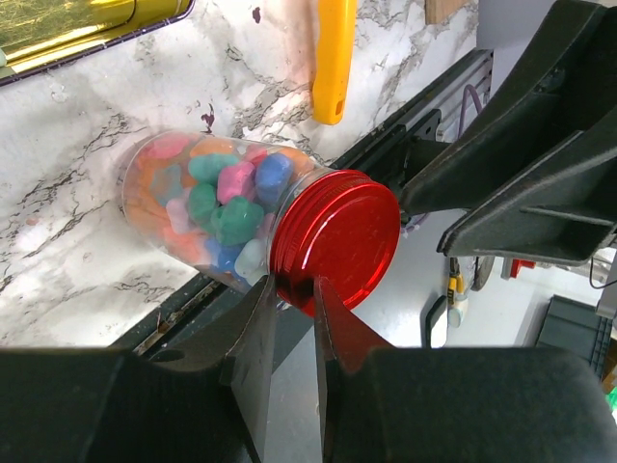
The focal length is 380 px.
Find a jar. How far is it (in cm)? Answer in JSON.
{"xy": [243, 209], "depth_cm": 15.5}
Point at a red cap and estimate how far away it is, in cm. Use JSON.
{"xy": [337, 233], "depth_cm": 14.5}
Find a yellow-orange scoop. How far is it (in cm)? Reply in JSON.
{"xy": [337, 13], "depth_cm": 26.6}
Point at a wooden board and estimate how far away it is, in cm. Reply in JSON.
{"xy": [438, 14], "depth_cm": 43.7}
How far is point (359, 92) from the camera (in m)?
0.371
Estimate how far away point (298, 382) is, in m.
0.418
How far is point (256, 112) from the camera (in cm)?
27.5
